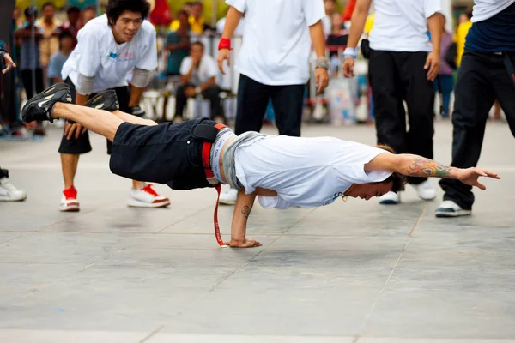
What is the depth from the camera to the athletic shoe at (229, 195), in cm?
771.9
